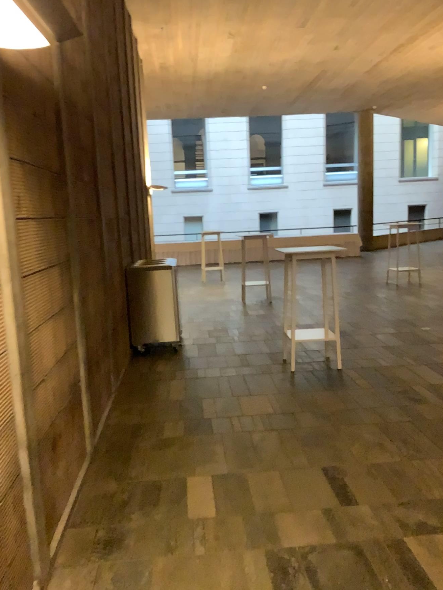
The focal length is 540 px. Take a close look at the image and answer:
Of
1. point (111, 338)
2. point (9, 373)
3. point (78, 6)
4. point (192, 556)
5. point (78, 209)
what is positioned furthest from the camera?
point (111, 338)

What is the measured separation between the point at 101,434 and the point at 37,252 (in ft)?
6.06

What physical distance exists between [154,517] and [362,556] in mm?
1054

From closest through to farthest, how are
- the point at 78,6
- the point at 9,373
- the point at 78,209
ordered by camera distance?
the point at 78,6 < the point at 9,373 < the point at 78,209

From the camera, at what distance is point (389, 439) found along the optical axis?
3.60 meters

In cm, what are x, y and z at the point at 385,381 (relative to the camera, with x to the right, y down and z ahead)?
(143, 76, 474)

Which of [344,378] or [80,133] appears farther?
[344,378]

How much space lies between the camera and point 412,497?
2.88 metres

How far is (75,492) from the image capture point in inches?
119

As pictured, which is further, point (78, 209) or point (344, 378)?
point (344, 378)

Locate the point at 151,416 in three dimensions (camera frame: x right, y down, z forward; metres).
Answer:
(-0.55, 0.96, 4.25)

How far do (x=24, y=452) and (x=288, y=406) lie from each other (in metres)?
2.55

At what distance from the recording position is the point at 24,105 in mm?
2466

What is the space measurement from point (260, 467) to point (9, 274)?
200cm

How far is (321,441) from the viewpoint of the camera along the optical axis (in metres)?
3.63

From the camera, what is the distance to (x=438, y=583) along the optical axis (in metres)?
2.24

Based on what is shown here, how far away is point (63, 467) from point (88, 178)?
2141mm

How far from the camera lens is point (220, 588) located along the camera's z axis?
2.27m

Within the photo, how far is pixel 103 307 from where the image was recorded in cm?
454

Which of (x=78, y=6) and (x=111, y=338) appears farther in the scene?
(x=111, y=338)

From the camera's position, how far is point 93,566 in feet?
8.02

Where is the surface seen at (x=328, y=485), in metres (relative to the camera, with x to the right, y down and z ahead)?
(0.61, 1.07, 3.06)

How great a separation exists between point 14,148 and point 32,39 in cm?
72
